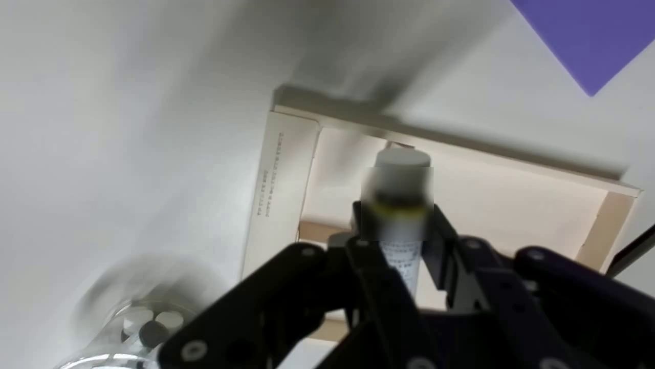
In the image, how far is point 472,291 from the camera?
0.343ft

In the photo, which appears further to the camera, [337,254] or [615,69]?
[615,69]

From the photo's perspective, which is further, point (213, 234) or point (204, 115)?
point (213, 234)

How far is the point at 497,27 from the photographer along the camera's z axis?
0.27 meters

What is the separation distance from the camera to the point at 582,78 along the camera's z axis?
11.12 inches

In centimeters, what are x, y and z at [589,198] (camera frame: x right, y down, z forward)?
(21.4, 1.0, 30.9)

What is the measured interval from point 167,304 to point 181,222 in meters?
0.08

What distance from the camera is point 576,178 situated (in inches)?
11.35

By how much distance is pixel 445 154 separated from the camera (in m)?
0.29

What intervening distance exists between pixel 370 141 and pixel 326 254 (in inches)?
6.70

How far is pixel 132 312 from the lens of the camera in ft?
1.02

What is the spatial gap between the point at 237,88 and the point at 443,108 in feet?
0.50

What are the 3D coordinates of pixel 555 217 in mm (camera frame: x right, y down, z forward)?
(189, 26, 314)

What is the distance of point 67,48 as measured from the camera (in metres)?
0.25

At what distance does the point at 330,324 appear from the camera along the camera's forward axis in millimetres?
330

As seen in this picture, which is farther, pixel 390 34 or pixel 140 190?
pixel 140 190

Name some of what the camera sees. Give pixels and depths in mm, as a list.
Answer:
- yellow-banded white cylindrical bottle [404,179]: 151 mm
- light-tan wooden tray [287,173]: 262 mm

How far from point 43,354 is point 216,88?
0.920 feet
